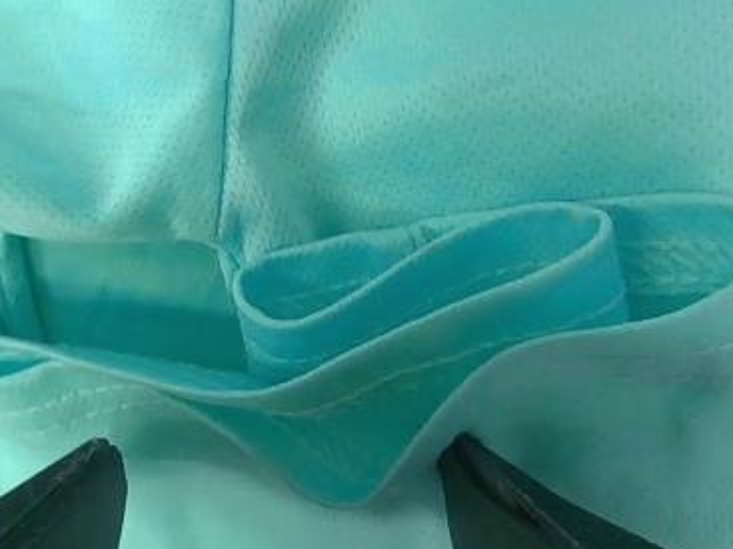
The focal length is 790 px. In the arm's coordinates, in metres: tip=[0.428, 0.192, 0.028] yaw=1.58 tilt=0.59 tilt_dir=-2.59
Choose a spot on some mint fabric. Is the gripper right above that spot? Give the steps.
Mint fabric: pixel (278, 182)
Where the gripper would land: (280, 458)
Gap right in the picture: about 0.000 m
Gap up in the picture: about 0.052 m
Picture right, in the arm's axes = (cos(yaw), sin(yaw)) = (cos(1.58), sin(1.58)) = (-0.009, 1.000)
Picture up, in the arm's axes = (-sin(yaw), cos(yaw)) = (-1.000, -0.009)
Move = gap right * picture right + gap up * picture up = 0.000 * (-0.009, 1.000) + 0.052 * (-1.000, -0.009) = (-0.052, 0.000) m
Target = tip + move = (0.428, 0.192) + (-0.052, 0.000) = (0.376, 0.192) m
Length of the move = sqrt((-0.052)^2 + 0.000^2) = 0.052 m
Lined up (within 0.02 m)? 0.052 >= 0.02, so no
